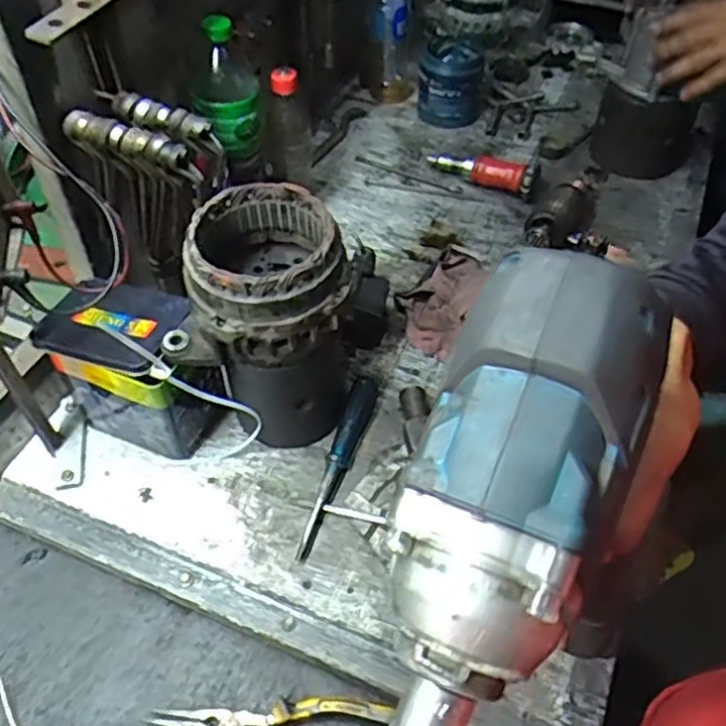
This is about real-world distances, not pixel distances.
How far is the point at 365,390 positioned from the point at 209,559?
227 millimetres

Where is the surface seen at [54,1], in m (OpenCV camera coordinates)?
(-0.244, -0.286, 0.550)

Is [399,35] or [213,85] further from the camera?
[399,35]

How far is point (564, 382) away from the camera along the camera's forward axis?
0.189 meters

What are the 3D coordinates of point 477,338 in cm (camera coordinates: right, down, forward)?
(3.4, -0.7, 20.4)

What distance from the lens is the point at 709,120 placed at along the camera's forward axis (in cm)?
97.2

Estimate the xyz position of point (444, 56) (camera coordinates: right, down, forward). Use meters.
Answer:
(0.124, -0.466, 1.055)

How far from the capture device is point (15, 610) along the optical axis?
25.12 inches

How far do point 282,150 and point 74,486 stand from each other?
1.507 feet

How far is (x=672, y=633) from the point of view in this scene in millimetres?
1546

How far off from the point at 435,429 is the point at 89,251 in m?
0.581

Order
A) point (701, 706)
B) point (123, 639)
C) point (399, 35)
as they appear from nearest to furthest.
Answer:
1. point (701, 706)
2. point (123, 639)
3. point (399, 35)

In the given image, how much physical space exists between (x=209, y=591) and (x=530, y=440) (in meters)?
0.496

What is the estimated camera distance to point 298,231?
2.020 ft

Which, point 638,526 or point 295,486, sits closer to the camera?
point 638,526

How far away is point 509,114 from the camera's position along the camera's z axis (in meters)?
1.101

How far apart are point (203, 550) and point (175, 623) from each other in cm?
6.6

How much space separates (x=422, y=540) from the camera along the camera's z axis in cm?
19.5

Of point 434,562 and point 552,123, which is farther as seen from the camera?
point 552,123

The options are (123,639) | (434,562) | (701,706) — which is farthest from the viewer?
(123,639)

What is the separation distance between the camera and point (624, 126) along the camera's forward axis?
0.957 meters

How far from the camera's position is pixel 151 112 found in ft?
2.015

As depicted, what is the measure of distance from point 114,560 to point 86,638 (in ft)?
0.225
